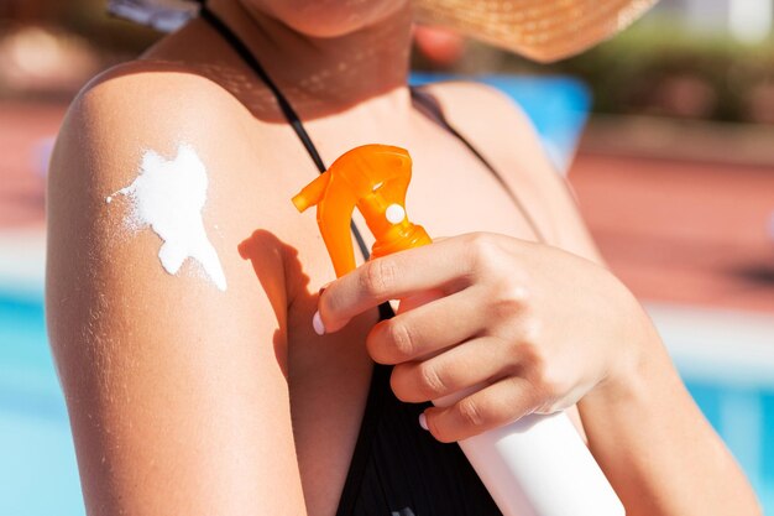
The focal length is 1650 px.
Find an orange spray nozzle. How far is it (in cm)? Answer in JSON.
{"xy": [370, 197], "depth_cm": 75.7}
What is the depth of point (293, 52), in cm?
89.1
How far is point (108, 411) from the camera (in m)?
0.721
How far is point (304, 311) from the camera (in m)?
0.791
